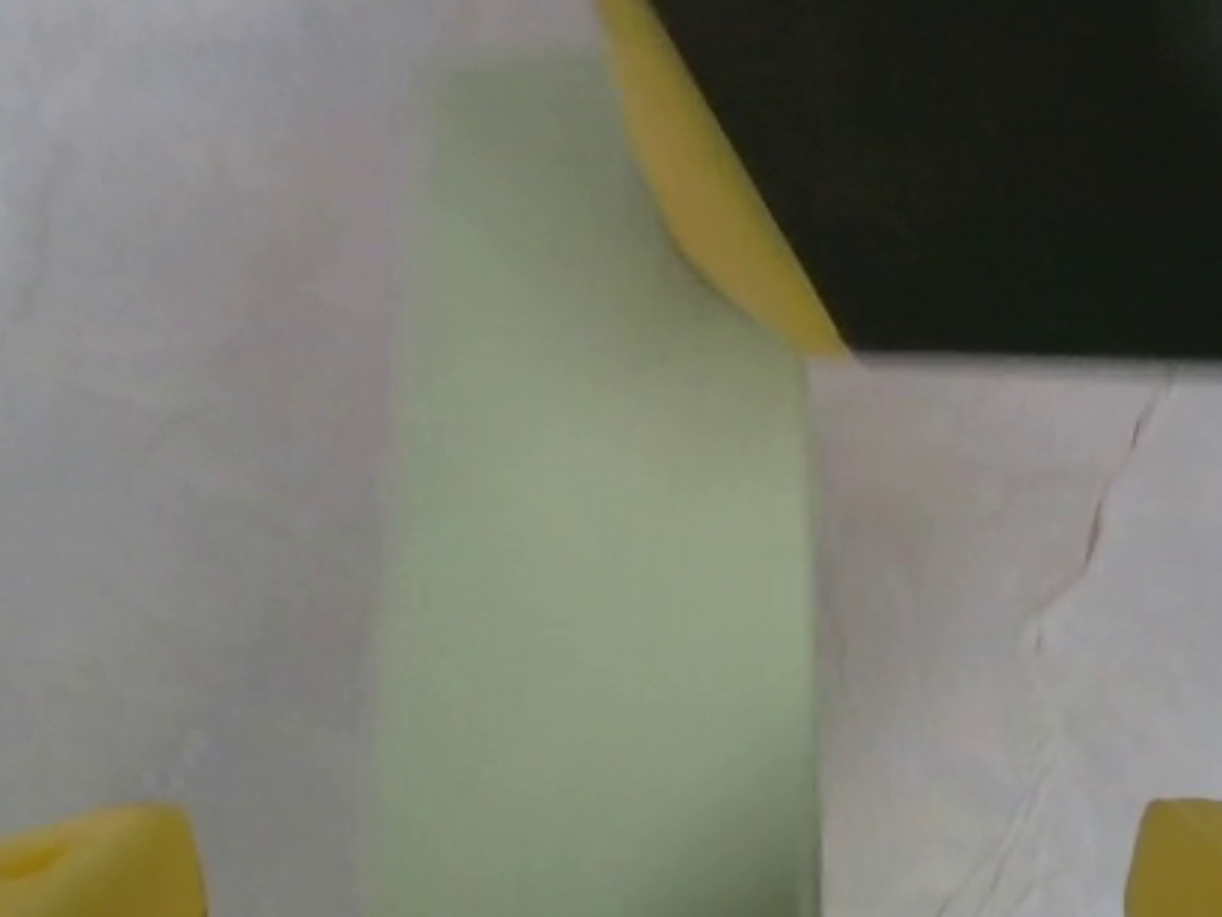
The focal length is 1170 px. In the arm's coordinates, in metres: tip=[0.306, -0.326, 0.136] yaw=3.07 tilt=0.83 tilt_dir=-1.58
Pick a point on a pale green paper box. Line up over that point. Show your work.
Pale green paper box: pixel (582, 600)
Where the gripper would land: (668, 867)
Gap right in the image ~ -0.008 m
Gap up in the image ~ 0.024 m
Image right, in the arm's axes = (cos(yaw), sin(yaw)) = (cos(3.07), sin(3.07)) = (-0.997, 0.072)
Image up, in the arm's axes = (-sin(yaw), cos(yaw)) = (-0.072, -0.997)
Move = gap right * image right + gap up * image up = -0.008 * (-0.997, 0.072) + 0.024 * (-0.072, -0.997) = (0.006, -0.025) m
Target = tip + move = (0.306, -0.326) + (0.006, -0.025) = (0.312, -0.351) m
Distance to move = sqrt(0.006**2 + (-0.025)**2) = 0.026 m
Lined up before moving (within 0.02 m)? 0.026 >= 0.02, so no
